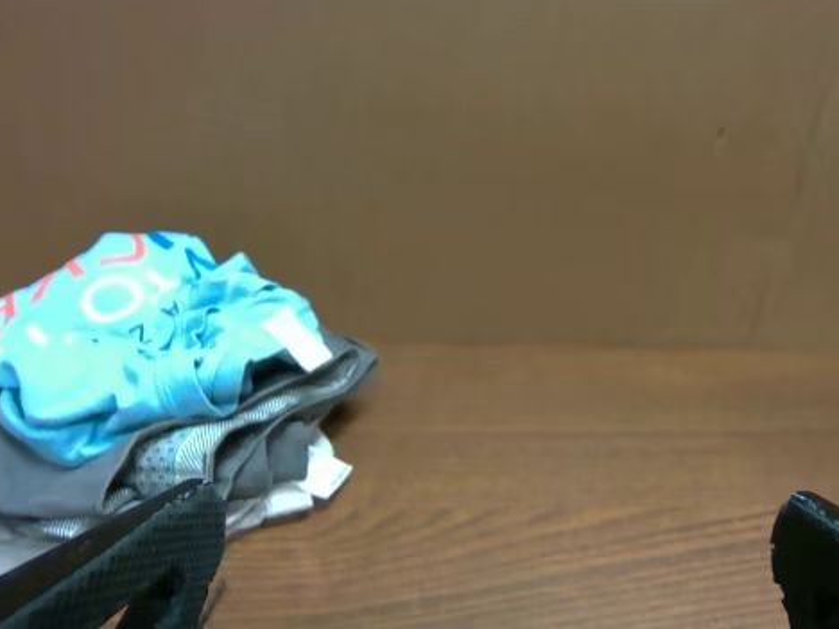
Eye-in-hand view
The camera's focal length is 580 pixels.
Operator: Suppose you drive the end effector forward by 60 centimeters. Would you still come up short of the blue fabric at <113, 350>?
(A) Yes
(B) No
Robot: (B)
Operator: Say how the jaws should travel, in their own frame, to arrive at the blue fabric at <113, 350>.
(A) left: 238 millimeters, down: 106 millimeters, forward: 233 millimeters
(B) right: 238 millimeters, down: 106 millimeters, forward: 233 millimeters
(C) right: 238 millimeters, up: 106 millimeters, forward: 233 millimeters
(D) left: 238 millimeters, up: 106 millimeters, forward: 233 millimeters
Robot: (A)
